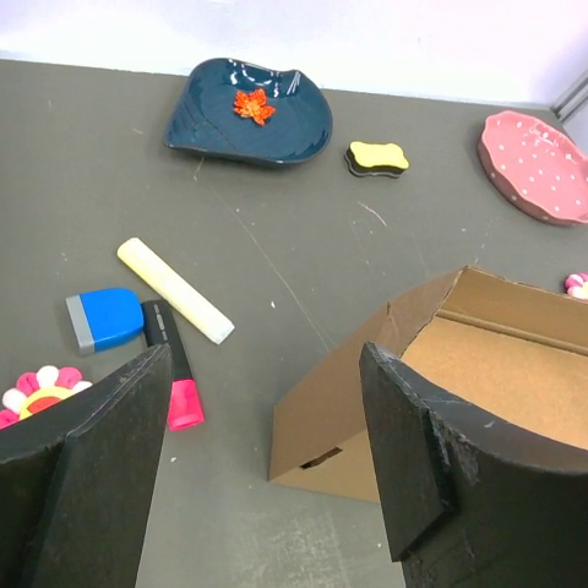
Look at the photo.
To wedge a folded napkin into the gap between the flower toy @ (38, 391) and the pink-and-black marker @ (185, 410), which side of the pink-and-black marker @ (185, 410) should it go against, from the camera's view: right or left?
left
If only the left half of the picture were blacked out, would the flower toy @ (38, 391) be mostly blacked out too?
yes
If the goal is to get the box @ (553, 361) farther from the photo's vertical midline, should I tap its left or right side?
left
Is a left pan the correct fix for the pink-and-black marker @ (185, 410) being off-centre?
yes
